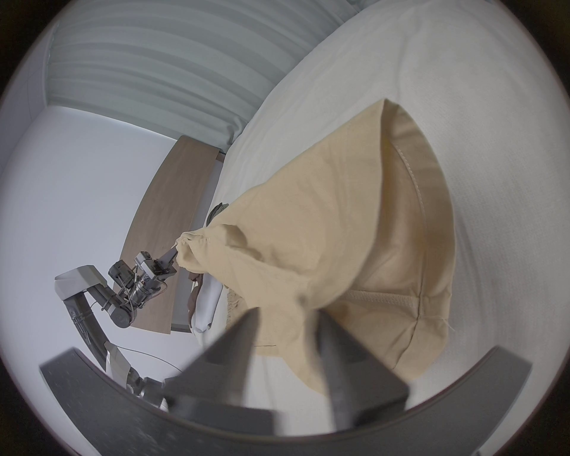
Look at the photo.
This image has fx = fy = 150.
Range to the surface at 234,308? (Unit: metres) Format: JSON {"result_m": 0.287}
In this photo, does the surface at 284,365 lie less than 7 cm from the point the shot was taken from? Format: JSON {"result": false}
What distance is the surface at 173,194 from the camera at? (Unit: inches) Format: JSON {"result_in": 37.3}
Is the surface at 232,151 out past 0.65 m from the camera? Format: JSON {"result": true}
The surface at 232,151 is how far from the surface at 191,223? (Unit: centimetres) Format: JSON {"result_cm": 60.7}
